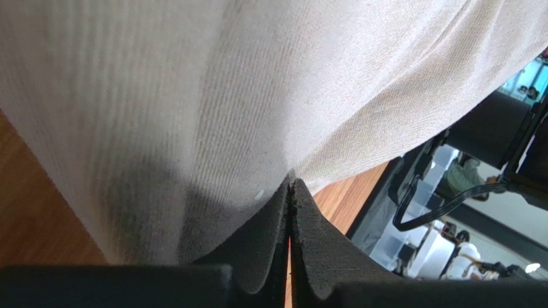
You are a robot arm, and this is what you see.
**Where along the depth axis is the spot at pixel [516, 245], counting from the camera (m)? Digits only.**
3.442

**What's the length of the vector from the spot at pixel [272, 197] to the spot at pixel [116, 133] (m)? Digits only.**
0.055

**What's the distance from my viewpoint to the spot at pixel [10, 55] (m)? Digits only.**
0.065

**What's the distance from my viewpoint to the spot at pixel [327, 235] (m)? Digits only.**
0.095

